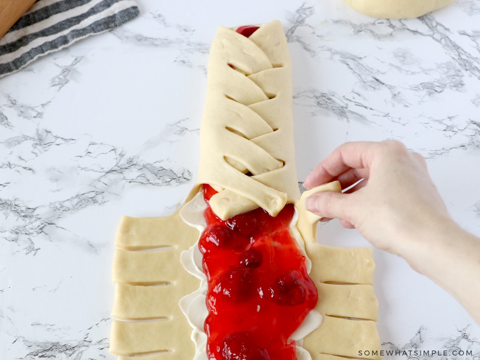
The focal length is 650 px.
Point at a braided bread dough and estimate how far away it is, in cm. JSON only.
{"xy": [249, 123], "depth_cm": 60.3}
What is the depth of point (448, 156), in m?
0.66
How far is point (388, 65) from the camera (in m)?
0.70
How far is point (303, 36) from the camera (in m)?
0.72
